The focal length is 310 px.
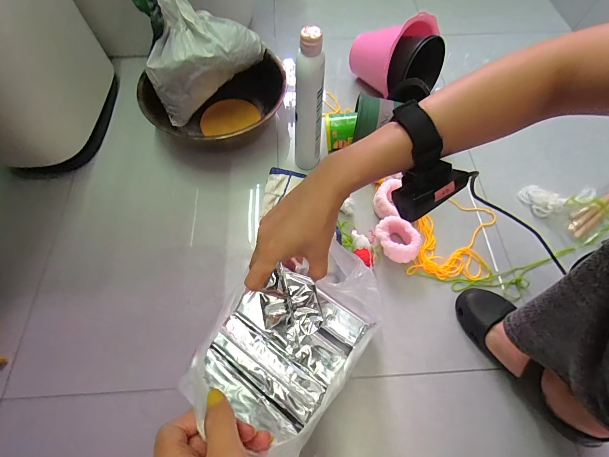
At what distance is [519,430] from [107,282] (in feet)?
2.154

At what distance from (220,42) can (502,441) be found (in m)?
0.767

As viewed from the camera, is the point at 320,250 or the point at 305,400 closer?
the point at 320,250

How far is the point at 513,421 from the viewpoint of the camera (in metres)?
0.442

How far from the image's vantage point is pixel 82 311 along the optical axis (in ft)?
1.590

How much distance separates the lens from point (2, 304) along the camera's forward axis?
511 mm

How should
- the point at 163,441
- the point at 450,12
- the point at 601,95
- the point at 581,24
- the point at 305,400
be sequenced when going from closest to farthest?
1. the point at 163,441
2. the point at 601,95
3. the point at 305,400
4. the point at 581,24
5. the point at 450,12

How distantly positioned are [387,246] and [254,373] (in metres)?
0.281

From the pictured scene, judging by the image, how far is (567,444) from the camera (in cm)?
42.8

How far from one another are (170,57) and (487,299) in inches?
26.35

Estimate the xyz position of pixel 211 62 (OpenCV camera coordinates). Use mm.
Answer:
(-167, -300, 564)

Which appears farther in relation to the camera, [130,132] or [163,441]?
[130,132]

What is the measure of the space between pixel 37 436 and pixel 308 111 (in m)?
0.609

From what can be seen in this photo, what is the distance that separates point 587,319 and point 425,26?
1.860ft

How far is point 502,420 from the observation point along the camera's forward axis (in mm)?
444

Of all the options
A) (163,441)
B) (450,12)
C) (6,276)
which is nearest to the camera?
(163,441)

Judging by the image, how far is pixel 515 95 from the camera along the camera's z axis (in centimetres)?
26.2

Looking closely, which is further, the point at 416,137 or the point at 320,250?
the point at 320,250

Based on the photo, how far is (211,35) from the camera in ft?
1.826

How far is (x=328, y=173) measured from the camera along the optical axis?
28.3 cm

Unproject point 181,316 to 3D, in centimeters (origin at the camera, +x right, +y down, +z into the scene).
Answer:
(-19.7, 14.0, 50.2)

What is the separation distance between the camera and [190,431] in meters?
0.217

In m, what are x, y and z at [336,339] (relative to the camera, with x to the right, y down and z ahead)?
(0.047, 0.161, 0.454)
